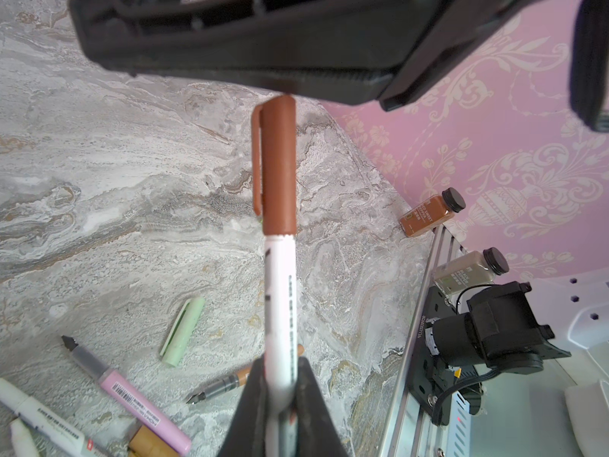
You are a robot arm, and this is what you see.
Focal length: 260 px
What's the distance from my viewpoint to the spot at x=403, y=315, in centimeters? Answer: 41.6cm
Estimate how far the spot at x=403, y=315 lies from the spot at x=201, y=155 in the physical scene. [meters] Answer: 0.372m
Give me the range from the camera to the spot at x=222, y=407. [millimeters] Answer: 222mm
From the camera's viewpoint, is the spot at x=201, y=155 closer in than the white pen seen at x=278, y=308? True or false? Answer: false
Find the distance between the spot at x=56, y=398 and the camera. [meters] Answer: 0.165m
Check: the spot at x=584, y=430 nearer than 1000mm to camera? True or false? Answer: true
